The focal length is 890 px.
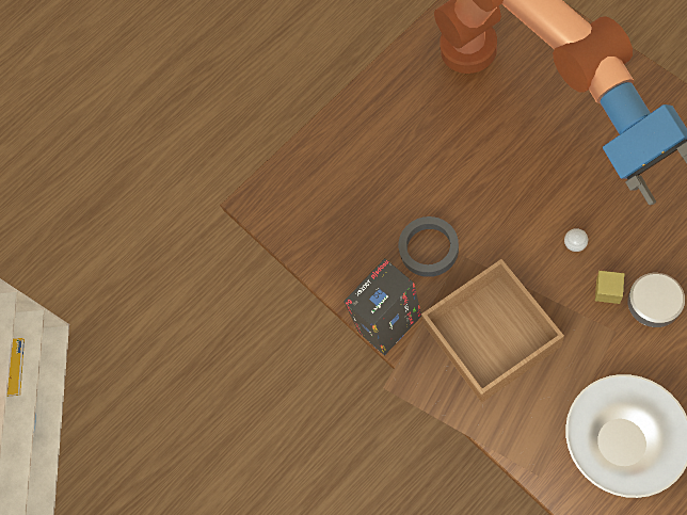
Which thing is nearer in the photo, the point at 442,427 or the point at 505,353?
the point at 505,353

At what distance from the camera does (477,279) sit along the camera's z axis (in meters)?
1.45

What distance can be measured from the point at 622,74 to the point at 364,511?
1141 mm

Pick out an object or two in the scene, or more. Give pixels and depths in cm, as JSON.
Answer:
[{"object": "can", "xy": [656, 300], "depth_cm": 141.9}, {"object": "cube", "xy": [609, 287], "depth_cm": 143.3}, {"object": "bin", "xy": [492, 330], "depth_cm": 147.5}]

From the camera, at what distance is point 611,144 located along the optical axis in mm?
1335

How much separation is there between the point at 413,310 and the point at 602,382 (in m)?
0.31

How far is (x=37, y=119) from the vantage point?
2514 millimetres

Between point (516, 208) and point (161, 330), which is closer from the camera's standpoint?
point (516, 208)

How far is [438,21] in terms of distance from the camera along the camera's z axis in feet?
5.22

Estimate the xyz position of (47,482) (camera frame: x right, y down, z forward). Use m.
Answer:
(-0.700, 0.532, 2.125)

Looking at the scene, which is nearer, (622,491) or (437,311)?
(622,491)

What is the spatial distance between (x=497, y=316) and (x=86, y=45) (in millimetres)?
1651

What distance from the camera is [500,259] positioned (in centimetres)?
145.3

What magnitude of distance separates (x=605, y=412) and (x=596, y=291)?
194 mm

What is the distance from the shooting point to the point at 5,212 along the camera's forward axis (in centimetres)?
241.9

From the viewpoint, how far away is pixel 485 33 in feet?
5.40

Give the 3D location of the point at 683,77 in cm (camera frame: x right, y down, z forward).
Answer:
(87.0, -46.2, 225.9)

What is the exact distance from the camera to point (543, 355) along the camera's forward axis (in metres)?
1.42
